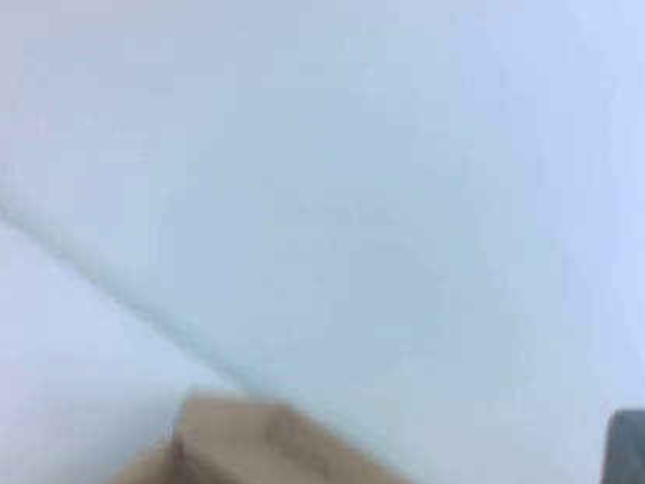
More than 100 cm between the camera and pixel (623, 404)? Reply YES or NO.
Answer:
NO
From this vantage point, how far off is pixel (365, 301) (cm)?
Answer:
I'd say 87.6 cm.
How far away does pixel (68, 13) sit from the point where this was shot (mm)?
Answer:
Approximately 971 mm.
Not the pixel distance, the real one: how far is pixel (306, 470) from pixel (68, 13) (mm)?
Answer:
I'd say 516 mm.
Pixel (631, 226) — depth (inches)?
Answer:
Estimated at 27.6 in.
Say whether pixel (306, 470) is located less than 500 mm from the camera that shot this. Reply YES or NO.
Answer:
NO
